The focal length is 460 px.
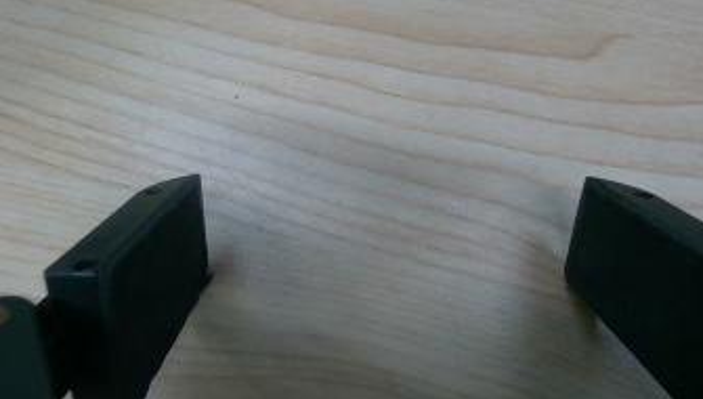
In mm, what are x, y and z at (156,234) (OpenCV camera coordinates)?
(-29, 5, 68)

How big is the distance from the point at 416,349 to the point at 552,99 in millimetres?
76

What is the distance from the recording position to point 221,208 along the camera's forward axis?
10.8 cm

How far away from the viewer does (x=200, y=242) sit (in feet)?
0.280

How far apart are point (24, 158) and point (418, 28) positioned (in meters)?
0.112

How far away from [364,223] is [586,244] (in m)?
0.046

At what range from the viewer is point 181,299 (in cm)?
7.9

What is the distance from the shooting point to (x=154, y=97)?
0.399ft

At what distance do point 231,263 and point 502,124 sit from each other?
76mm

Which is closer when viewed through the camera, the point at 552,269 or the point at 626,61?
the point at 552,269

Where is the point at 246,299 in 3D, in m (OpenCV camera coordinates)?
(-0.023, 0.021, 0.099)

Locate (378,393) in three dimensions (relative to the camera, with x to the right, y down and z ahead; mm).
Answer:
(5, 38, 91)

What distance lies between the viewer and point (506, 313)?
9.8 cm

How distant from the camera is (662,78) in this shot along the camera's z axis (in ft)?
0.415

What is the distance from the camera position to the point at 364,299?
99mm

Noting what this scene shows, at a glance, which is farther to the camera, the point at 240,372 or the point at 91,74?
the point at 91,74

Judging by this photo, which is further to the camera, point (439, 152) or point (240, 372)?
point (439, 152)

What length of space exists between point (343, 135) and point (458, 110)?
0.104 feet

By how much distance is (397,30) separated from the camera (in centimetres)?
13.3

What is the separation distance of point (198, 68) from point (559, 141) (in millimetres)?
99

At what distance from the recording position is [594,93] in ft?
0.406
